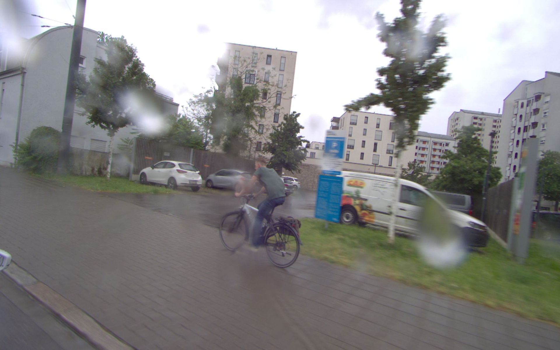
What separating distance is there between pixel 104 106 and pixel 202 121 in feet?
33.8

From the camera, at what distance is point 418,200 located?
8.51 meters

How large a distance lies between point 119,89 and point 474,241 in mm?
14868

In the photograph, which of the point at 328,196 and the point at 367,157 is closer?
the point at 328,196

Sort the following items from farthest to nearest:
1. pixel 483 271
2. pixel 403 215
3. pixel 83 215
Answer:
pixel 403 215
pixel 83 215
pixel 483 271

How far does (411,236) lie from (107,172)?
16754 mm

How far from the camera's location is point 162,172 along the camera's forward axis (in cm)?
1523

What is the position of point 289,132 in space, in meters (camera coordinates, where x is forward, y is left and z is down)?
(25.63, -0.69, -4.29)

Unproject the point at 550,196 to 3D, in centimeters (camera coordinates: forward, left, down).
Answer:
(5370, -5016, 248)

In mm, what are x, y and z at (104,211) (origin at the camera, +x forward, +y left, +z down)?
(7687, 4728, 745)

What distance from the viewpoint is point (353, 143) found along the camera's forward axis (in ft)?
231

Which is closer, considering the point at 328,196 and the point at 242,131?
the point at 328,196

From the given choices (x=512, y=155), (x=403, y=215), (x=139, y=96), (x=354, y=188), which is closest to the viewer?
(x=403, y=215)

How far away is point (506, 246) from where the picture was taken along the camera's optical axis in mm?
9539

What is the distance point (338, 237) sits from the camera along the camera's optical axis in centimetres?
734

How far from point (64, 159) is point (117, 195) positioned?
19.5ft

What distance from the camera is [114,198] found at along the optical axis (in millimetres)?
10082

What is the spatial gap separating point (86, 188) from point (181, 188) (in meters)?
6.13

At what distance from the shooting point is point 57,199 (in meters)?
9.03

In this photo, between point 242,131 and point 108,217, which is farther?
point 242,131

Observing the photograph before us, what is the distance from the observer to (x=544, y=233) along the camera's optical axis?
1652 centimetres

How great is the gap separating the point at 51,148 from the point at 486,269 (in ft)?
60.3

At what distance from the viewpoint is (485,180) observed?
17.7 m
